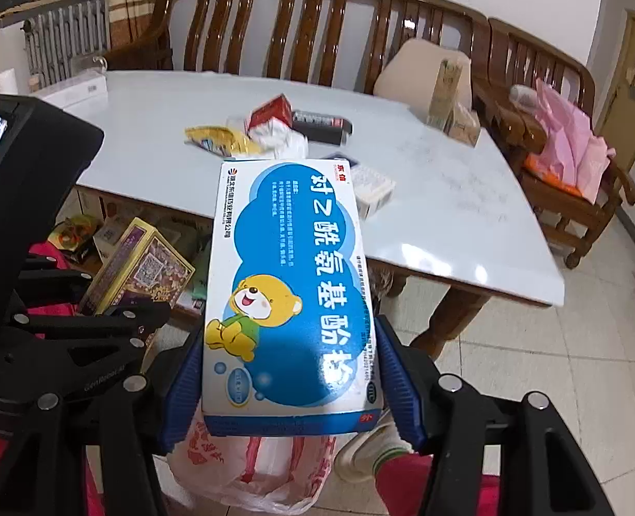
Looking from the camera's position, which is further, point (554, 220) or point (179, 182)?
point (554, 220)

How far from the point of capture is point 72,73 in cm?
51.1

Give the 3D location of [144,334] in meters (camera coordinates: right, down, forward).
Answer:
(-0.091, 0.042, 0.149)

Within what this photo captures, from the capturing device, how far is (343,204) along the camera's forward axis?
0.422 feet

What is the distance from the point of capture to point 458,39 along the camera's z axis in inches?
44.24

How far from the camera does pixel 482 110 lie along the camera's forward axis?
3.084 feet

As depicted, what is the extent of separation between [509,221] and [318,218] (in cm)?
32.6

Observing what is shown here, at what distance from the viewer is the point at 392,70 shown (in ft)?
3.615

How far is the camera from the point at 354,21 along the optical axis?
1.169 m

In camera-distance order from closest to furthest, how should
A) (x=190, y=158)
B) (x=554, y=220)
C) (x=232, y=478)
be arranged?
(x=190, y=158) < (x=232, y=478) < (x=554, y=220)

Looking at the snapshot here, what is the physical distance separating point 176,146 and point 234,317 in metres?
0.344

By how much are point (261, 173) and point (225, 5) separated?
162.8 cm

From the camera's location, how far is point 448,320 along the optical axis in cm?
41.5

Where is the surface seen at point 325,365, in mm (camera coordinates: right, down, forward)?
(3, 35, 99)

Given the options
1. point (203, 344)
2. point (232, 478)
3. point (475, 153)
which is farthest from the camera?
point (475, 153)

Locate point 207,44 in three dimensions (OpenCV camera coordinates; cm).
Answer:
(-53.2, -106.3, 125.1)

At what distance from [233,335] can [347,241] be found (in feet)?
0.178

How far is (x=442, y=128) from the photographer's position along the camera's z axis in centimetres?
51.2

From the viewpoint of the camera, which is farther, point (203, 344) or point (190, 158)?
point (190, 158)

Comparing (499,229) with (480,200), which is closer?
(499,229)

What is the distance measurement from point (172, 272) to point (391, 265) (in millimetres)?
185

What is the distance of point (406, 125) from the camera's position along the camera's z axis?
503mm

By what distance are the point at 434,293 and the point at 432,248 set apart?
0.712 metres
